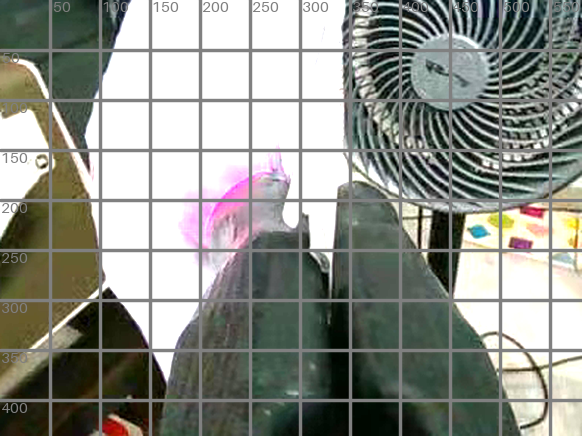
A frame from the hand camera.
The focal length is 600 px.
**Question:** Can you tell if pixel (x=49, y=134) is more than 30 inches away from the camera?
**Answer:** No.

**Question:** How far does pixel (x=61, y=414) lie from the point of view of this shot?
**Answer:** 20.6 inches.

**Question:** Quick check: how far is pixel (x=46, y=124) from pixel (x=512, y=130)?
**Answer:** 14.5 inches.

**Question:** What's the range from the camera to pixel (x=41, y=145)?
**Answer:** 17.7 inches.

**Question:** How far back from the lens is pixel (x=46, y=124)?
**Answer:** 18.0 inches.

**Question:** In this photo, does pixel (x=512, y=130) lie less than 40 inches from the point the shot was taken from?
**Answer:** Yes.

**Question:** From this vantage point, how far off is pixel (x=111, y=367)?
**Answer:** 22.2 inches.

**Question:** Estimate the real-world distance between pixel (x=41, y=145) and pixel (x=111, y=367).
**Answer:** 9.0 inches.

